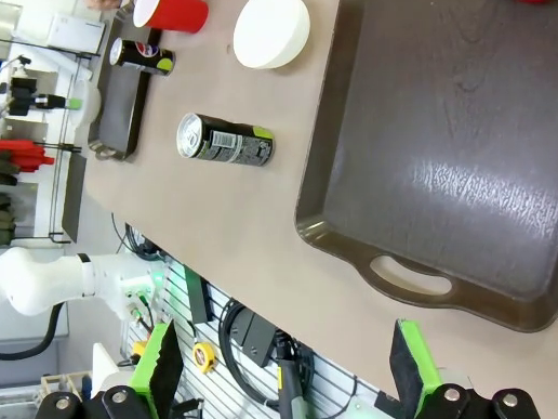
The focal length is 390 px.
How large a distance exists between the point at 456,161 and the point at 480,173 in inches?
1.01

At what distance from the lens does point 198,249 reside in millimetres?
616

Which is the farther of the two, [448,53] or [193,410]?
[193,410]

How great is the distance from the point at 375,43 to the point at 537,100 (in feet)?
0.61

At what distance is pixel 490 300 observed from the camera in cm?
29.3

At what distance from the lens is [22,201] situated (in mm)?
3854

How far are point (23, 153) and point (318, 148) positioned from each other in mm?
4387

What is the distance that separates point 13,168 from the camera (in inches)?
144.23

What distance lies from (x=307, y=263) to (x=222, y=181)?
0.650 feet

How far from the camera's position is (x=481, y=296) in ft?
0.98

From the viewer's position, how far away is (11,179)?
367.0cm

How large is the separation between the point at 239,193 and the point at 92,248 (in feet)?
11.72

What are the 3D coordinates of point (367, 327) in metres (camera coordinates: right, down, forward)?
(0.093, 0.123, 0.393)

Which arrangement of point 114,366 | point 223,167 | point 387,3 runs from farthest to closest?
point 114,366, point 223,167, point 387,3

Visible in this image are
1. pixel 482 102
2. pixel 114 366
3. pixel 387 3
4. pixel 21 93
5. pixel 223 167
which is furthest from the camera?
pixel 114 366

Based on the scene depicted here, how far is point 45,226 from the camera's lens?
4.11 m

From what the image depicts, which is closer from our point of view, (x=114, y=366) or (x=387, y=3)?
(x=387, y=3)

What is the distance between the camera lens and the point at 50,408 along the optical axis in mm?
82

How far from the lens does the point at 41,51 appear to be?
3418 mm

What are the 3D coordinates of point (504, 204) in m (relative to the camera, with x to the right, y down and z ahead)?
(0.191, -0.005, 0.296)

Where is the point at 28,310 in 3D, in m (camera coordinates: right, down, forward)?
(-0.594, 0.235, 0.778)

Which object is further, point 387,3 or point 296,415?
point 296,415
